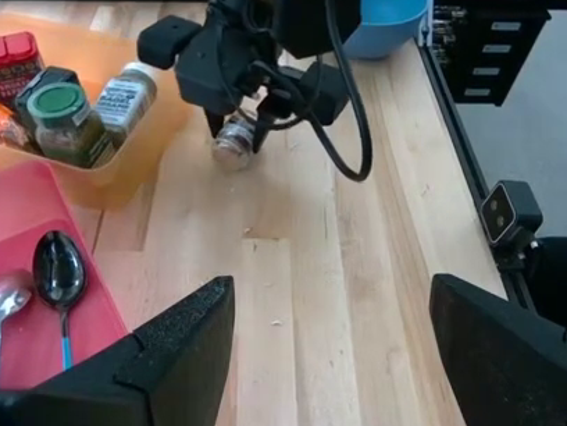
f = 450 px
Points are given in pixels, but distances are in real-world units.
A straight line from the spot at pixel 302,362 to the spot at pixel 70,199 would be 264 mm long.
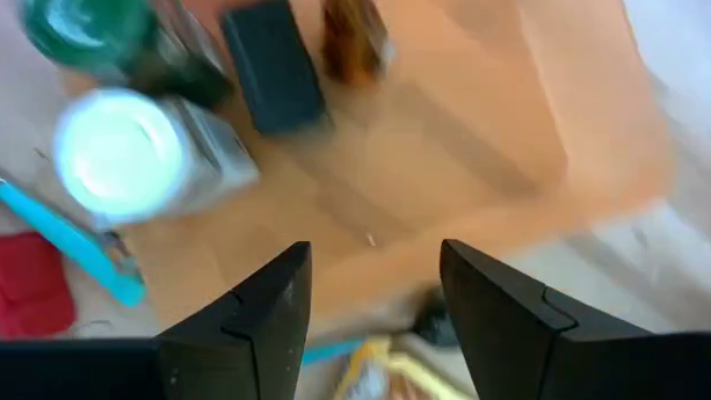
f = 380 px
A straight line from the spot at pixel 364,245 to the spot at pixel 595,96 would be 173 mm long.
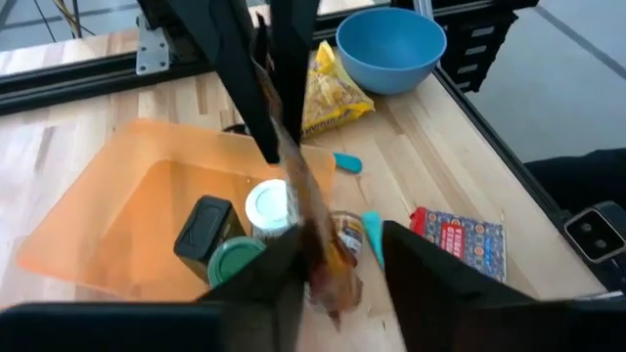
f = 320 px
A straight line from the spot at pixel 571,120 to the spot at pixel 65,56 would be 2017 mm long.
